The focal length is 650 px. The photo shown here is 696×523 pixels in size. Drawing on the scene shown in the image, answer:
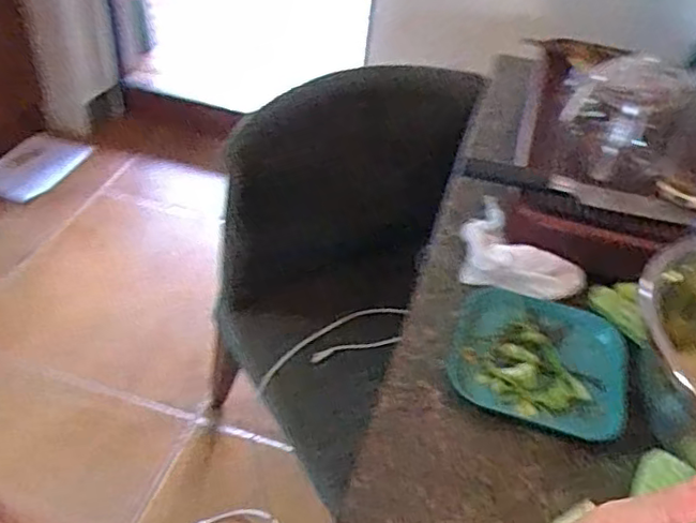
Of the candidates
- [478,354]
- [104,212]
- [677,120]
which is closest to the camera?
[478,354]

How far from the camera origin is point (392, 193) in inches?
41.72

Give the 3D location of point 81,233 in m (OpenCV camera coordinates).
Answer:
(-0.664, -0.071, 1.631)

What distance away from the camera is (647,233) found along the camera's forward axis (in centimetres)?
66.4

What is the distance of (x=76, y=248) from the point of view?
1.601 meters

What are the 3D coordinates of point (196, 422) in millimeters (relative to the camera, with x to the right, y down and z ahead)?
(-306, 326, 1324)

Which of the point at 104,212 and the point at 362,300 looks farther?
the point at 104,212

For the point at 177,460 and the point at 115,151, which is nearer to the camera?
the point at 177,460

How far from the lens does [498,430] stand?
53.0 centimetres

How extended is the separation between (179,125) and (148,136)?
9.5cm

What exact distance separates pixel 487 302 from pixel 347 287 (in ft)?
1.533

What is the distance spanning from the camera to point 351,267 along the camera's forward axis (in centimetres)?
107.7

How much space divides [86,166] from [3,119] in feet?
0.900

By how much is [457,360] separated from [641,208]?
0.899 feet

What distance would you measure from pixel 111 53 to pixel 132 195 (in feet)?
1.638

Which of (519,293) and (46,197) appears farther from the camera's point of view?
(46,197)

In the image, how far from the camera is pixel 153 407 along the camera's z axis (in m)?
1.332

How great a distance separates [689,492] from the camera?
12.87 inches

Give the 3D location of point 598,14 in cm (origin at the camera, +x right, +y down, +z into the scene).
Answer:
(53.7, -53.0, 138.1)

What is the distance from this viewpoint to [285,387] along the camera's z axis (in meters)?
0.946

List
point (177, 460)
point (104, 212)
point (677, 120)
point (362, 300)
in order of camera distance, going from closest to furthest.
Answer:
point (677, 120), point (362, 300), point (177, 460), point (104, 212)

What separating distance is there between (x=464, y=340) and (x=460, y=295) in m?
0.057

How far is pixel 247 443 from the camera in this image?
131.3cm
